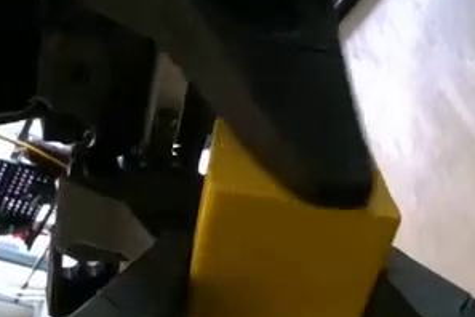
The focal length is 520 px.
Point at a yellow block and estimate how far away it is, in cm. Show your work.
Location: (288, 255)
Edge pixels: (198, 226), (383, 262)
Apparent span = sqrt((383 - 198)^2 + (262 - 226)^2) = 188 px
Physical span: about 3.0 cm
Distance = focal length * physical span / apparent span = 520 * 3.0 / 188 = 8.3 cm
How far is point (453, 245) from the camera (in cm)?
37.8
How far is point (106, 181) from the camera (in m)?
0.148
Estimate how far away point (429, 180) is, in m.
0.416
